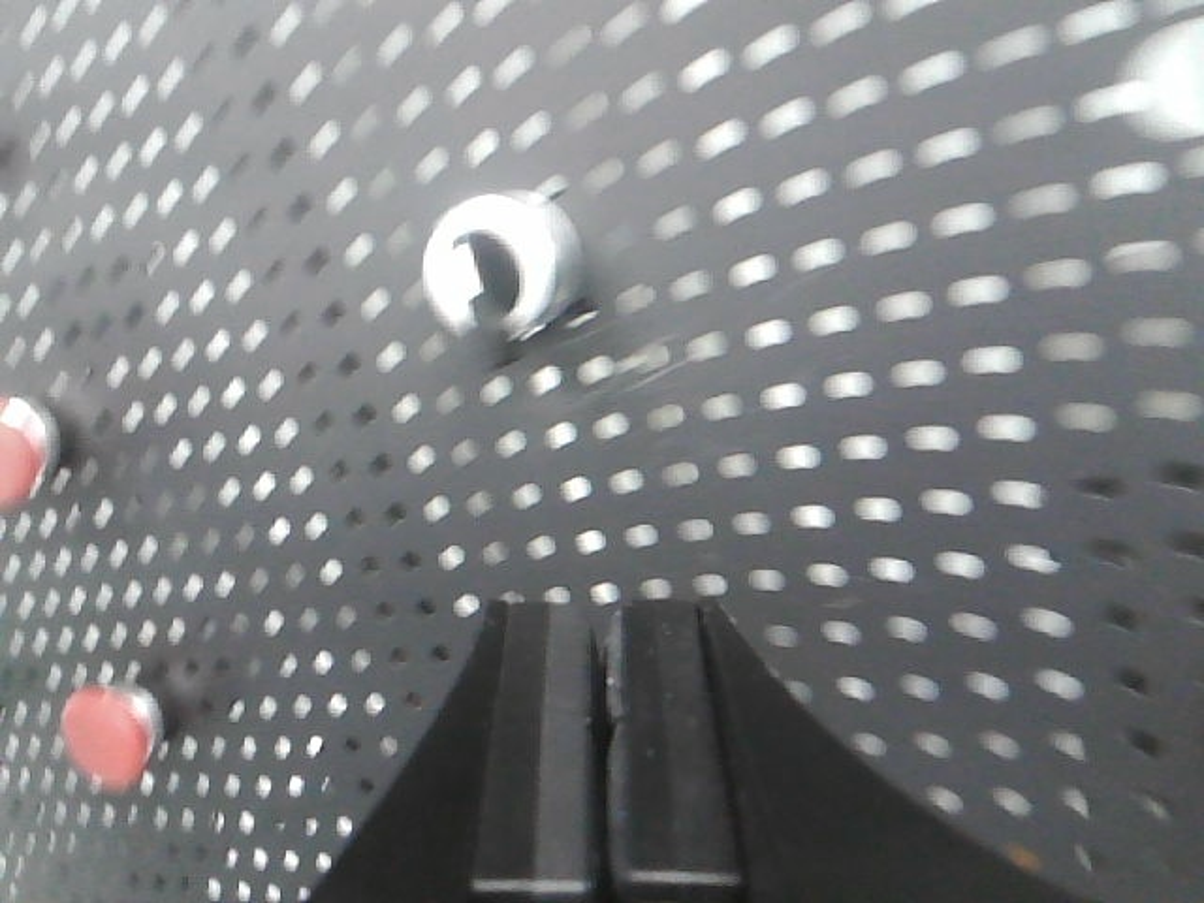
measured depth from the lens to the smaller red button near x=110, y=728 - 33.0 cm.
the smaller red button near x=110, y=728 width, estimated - 3.4 cm.
